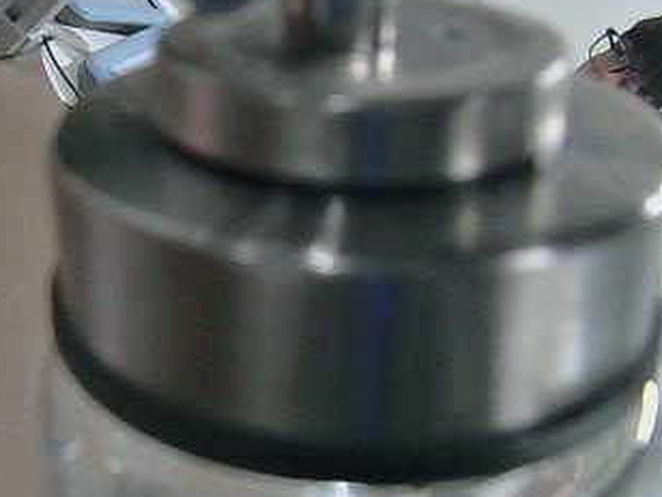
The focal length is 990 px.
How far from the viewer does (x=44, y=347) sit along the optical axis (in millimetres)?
448

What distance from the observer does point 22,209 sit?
502 millimetres

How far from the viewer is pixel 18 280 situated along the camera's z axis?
1.522 feet

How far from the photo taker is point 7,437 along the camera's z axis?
392 mm

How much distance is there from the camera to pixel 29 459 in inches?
15.56

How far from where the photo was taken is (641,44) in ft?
4.180

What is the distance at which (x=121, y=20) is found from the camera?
3.273 feet

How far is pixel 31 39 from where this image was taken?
57.1cm

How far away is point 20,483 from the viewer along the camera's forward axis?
384 millimetres
